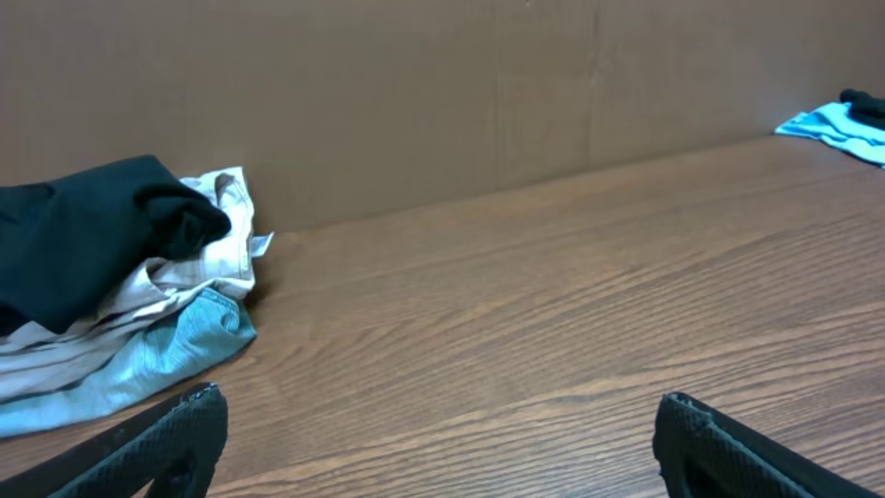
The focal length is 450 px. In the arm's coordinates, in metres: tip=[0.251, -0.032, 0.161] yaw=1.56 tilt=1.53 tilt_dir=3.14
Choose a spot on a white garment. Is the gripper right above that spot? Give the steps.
White garment: pixel (47, 360)
Where the gripper would land: below the picture
Gap right in the picture ≈ -0.296 m
Gap up in the picture ≈ 0.172 m
Picture right, in the arm's axes = (cos(yaw), sin(yaw)) = (cos(1.56), sin(1.56)) = (0.011, 1.000)
Picture up, in the arm's axes = (-sin(yaw), cos(yaw)) = (-1.000, 0.011)
Move = gap right * picture right + gap up * picture up = -0.296 * (0.011, 1.000) + 0.172 * (-1.000, 0.011) = (-0.175, -0.294) m
Goal = tip + move = (0.251, -0.032) + (-0.175, -0.294) = (0.076, -0.326) m
Distance to move = sqrt((-0.175)^2 + (-0.294)^2) = 0.342 m
Lined up (within 0.02 m)? 0.342 >= 0.02, so no
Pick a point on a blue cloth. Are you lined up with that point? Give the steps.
Blue cloth: pixel (198, 336)
Where the gripper would land: below the picture
Gap right in the picture ≈ -0.210 m
Gap up in the picture ≈ 0.211 m
Picture right, in the arm's axes = (cos(yaw), sin(yaw)) = (cos(1.56), sin(1.56)) = (0.011, 1.000)
Picture up, in the arm's axes = (-sin(yaw), cos(yaw)) = (-1.000, 0.011)
Move = gap right * picture right + gap up * picture up = -0.210 * (0.011, 1.000) + 0.211 * (-1.000, 0.011) = (-0.213, -0.208) m
Goal = tip + move = (0.251, -0.032) + (-0.213, -0.208) = (0.038, -0.240) m
Distance to move = sqrt((-0.213)^2 + (-0.208)^2) = 0.298 m
Lined up (within 0.02 m)? 0.298 >= 0.02, so no
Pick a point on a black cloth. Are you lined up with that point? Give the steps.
Black cloth: pixel (115, 215)
Where the gripper would land: below the picture
Gap right in the picture ≈ -0.242 m
Gap up in the picture ≈ 0.227 m
Picture right, in the arm's axes = (cos(yaw), sin(yaw)) = (cos(1.56), sin(1.56)) = (0.011, 1.000)
Picture up, in the arm's axes = (-sin(yaw), cos(yaw)) = (-1.000, 0.011)
Move = gap right * picture right + gap up * picture up = -0.242 * (0.011, 1.000) + 0.227 * (-1.000, 0.011) = (-0.230, -0.240) m
Goal = tip + move = (0.251, -0.032) + (-0.230, -0.240) = (0.021, -0.272) m
Distance to move = sqrt((-0.230)^2 + (-0.240)^2) = 0.332 m
Lined up (within 0.02 m)? 0.332 >= 0.02, so no
